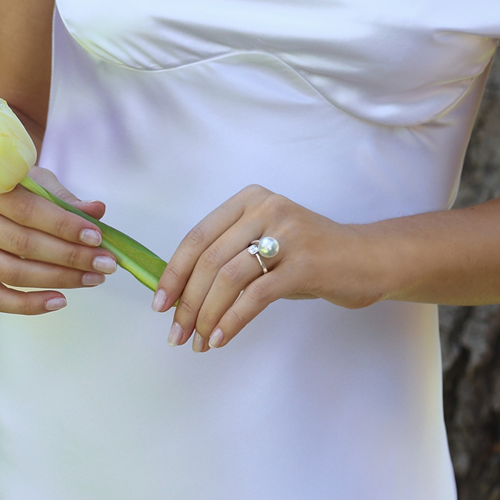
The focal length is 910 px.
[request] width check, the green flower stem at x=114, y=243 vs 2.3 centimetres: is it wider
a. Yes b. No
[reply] b
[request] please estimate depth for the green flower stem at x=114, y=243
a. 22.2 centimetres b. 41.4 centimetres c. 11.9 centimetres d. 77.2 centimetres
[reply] b
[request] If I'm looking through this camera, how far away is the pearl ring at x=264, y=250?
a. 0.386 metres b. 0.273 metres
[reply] a
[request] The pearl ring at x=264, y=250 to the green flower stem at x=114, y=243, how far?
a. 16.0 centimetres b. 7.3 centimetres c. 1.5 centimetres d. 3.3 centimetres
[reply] b
